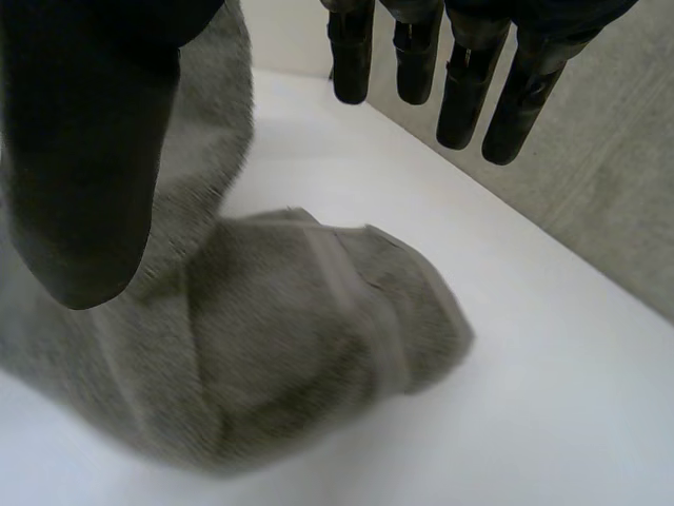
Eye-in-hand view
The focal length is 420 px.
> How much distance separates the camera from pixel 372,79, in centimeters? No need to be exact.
~85 centimeters
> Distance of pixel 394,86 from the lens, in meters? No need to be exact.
~0.82 meters
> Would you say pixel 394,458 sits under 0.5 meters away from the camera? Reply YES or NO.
YES
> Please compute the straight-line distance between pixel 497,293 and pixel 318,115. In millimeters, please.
~423 millimeters
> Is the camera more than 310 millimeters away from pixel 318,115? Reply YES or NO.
YES
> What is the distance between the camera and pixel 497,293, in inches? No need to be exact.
~18 inches
